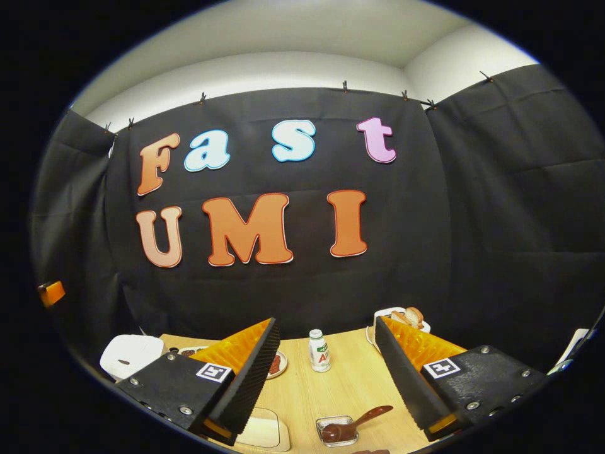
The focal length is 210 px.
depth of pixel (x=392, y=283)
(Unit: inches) The camera is 36.1in from pixel (x=392, y=283).
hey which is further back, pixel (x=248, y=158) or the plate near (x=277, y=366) Looks like pixel (x=248, y=158).
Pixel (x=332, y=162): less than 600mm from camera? nope
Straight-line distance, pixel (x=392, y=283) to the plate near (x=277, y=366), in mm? The distance is about 703mm.
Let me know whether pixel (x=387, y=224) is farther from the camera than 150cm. nope
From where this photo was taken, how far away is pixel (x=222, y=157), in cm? About 83.8cm from the camera.
